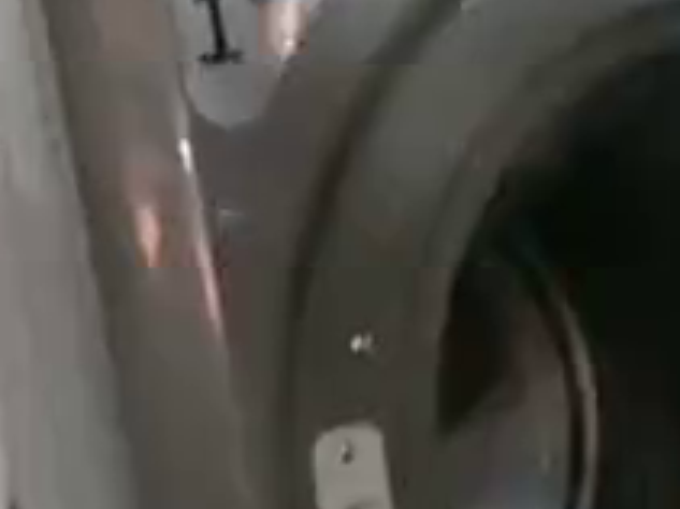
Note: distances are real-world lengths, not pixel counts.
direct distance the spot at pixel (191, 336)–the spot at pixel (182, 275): 2.5 centimetres
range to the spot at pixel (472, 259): 49.6 centimetres
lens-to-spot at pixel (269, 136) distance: 44.8 centimetres
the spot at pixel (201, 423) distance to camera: 42.7 centimetres
